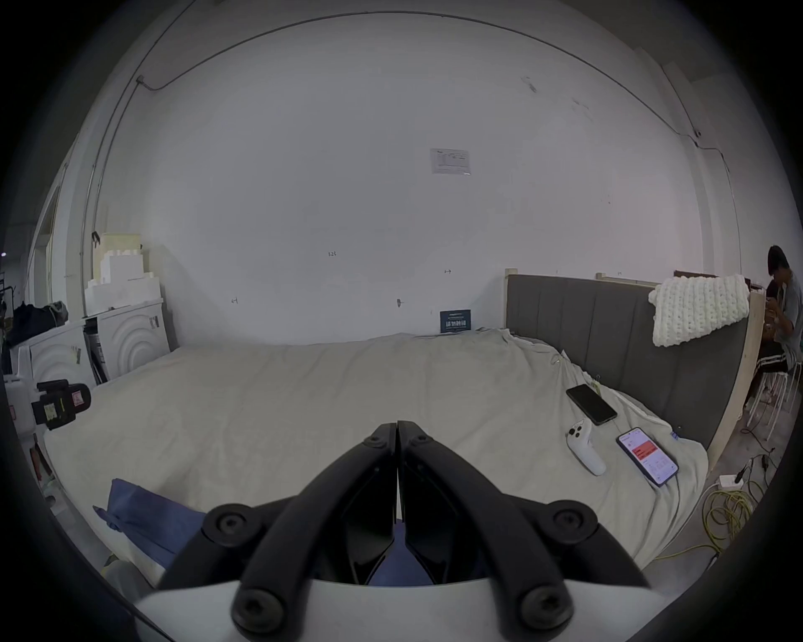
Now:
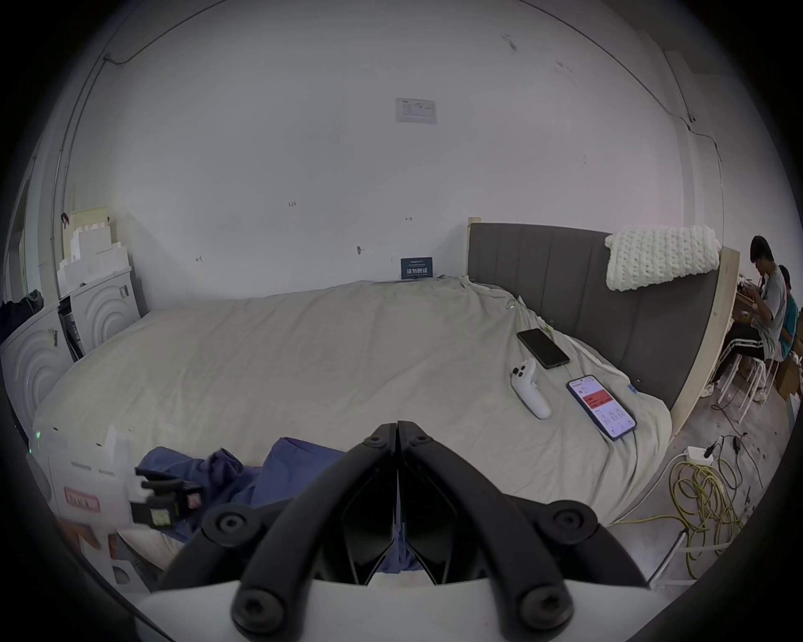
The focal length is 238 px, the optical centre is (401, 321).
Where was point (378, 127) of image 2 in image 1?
[415, 178]
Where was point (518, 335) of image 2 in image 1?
[568, 392]
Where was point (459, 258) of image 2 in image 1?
[496, 310]
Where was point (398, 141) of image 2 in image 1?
[435, 193]
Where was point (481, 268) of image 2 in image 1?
[520, 321]
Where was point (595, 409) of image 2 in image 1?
[643, 460]
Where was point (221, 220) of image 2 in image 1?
[258, 264]
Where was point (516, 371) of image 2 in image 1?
[572, 432]
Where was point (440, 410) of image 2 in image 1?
[506, 475]
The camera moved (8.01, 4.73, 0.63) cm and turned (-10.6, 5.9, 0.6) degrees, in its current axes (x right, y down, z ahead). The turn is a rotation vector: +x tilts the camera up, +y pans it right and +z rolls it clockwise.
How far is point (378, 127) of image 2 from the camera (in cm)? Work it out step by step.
Same point in image 1: (415, 178)
Lens distortion: too large to triangulate
Depth ≈ 96.7 cm
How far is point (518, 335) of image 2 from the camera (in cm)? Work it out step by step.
Same point in image 1: (568, 392)
Lens distortion: too large to triangulate
Depth ≈ 57.6 cm
